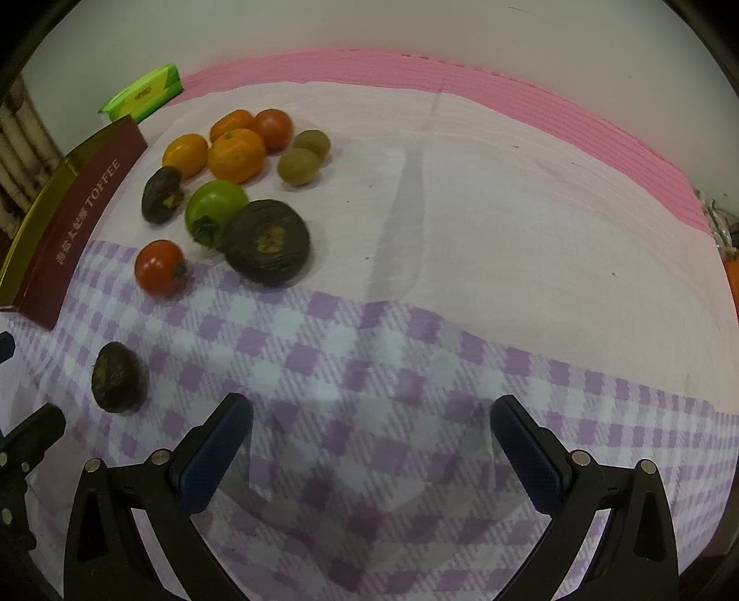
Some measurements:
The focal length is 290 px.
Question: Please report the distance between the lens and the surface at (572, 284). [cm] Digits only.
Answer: 13.8

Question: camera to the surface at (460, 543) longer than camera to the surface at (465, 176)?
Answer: nope

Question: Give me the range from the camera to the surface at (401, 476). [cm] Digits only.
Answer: 10.1

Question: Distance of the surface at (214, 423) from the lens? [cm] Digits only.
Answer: 8.1

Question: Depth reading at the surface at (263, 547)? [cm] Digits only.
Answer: 8.5

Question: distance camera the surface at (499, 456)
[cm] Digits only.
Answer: 10.3

